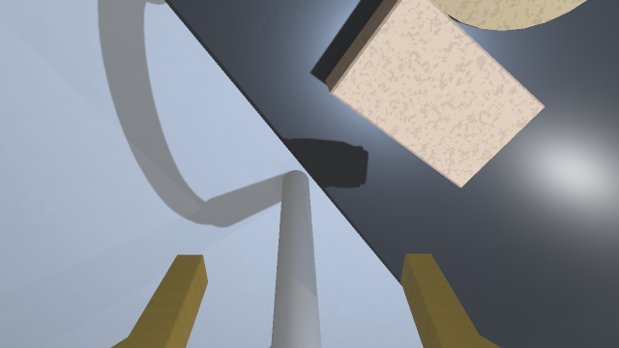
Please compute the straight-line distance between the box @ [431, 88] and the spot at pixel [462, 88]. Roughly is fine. approx. 11 millimeters
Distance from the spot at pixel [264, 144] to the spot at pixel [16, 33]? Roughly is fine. approx. 734 millimeters
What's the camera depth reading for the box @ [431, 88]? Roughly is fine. approx. 112 millimeters
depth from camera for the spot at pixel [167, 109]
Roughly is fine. approx. 1018 millimeters
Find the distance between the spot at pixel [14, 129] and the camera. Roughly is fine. approx. 1027 millimeters
